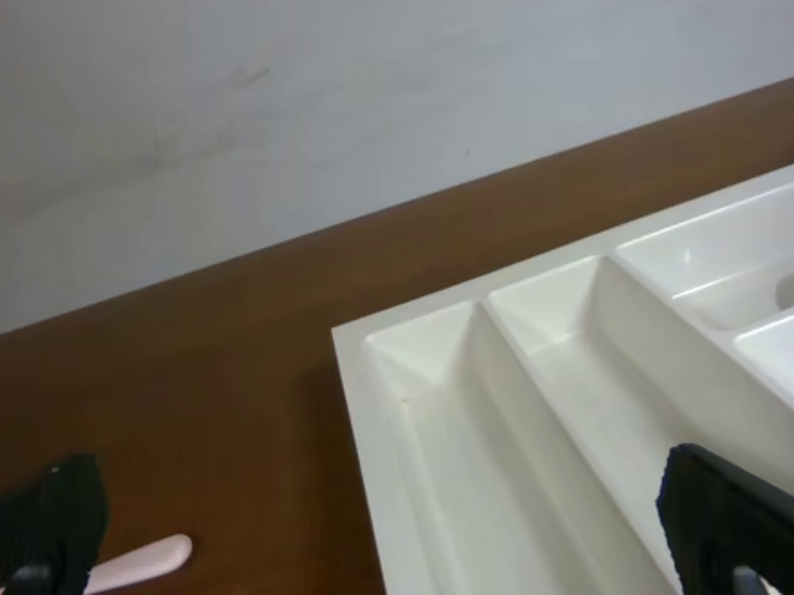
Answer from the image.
If I add a logo on one half, which half makes it overlap the part of the tray near (628, 348), left or right?
(A) left (B) right
(B) right
Would nudging the camera rightward bring the tray near (628, 348) closer to the middle of the view?
(A) yes (B) no
(A) yes
